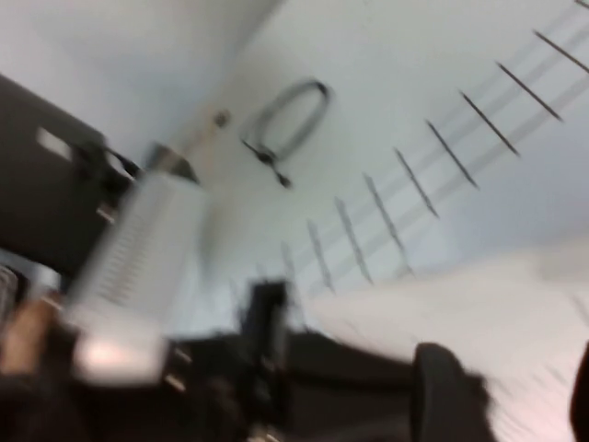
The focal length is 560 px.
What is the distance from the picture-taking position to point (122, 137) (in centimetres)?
108.2

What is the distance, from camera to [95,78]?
995mm

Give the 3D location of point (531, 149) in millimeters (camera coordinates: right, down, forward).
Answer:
(176, -61, 414)

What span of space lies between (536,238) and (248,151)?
410 millimetres

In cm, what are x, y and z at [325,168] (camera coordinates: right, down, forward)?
(3.4, -6.7, 58.0)

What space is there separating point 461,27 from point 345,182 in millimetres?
184

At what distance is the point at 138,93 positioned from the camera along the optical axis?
1030mm

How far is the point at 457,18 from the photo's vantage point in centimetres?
54.6

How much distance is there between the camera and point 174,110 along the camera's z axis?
3.489 feet

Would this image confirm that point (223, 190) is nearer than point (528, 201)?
No

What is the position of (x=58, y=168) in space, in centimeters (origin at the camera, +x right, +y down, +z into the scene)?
(-27.4, -7.6, 65.8)

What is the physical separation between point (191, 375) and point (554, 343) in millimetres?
237

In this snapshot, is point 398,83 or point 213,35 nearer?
point 398,83

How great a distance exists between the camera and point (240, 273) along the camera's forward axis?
59.1 cm

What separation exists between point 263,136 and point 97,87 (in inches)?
17.98

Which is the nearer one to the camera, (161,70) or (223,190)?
(223,190)

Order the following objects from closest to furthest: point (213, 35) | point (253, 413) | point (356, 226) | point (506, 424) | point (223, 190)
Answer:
point (253, 413), point (506, 424), point (356, 226), point (223, 190), point (213, 35)

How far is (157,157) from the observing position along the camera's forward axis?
0.907 meters

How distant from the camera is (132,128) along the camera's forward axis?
1073 mm

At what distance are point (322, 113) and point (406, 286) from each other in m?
0.275

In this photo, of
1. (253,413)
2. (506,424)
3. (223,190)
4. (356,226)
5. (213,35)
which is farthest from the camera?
(213,35)

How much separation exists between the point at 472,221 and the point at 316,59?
369mm

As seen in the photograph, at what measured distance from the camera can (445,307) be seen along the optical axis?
0.398 m
